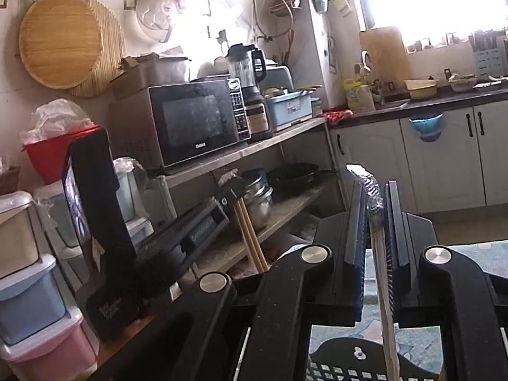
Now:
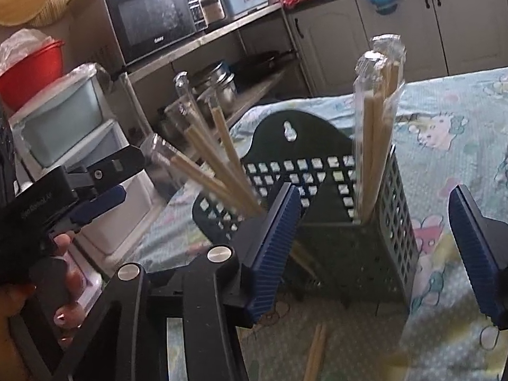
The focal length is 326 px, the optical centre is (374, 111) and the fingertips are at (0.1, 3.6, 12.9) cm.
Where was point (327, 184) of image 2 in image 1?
out of view
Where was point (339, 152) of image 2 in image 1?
[406, 374]
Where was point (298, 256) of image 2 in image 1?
out of view
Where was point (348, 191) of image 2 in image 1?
out of view
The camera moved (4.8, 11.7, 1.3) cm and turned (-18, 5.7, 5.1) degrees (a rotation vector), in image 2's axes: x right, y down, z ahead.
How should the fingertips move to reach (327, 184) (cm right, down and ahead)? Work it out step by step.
Match in image 1: out of view, so can't triangulate
Depth by eye ≈ 26.6 cm
Right of the camera ≈ -3.9 cm
Down from the camera ≈ 6.1 cm
Offset = (right, down, depth) − fingertips = (-3.9, 6.1, 26.6) − (0.1, 3.6, 12.9) = (-4.0, 2.5, 13.7) cm
Would the fingertips close on that exact spot? no
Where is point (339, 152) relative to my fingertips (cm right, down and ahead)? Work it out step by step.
Match in image 1: (406, 374)
Lens distortion: too large to triangulate
Depth by eye ≈ 26.4 cm
Right of the camera = (x − centre x) × depth ÷ focal length = (339 − 374) × 26.4 ÷ 326 = -2.8 cm
Down from the camera = (y − centre y) × depth ÷ focal length = (152 − 111) × 26.4 ÷ 326 = 3.3 cm
Offset = (right, down, depth) − fingertips = (-2.8, 3.3, 26.4) − (0.1, 3.6, 12.9) = (-2.9, -0.3, 13.5) cm
Would the fingertips close on that exact spot? no
